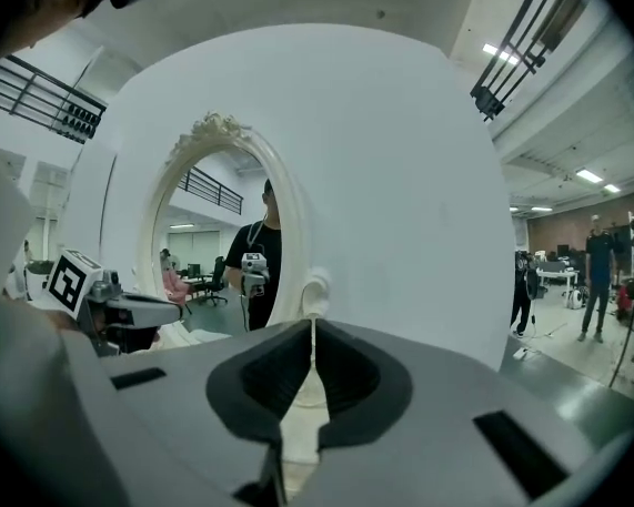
(1) What's the camera depth reading for the spot at pixel (x=178, y=341)? [millimetres] A rough figure will do.
Solution: 376
(2) please estimate depth for the spot at pixel (x=335, y=90)
[millimetres] A rough figure will do.
Solution: 323
(3) Which is nearest the camera out of the spot at pixel (x=448, y=192) and the spot at pixel (x=238, y=152)?
Solution: spot at pixel (x=448, y=192)
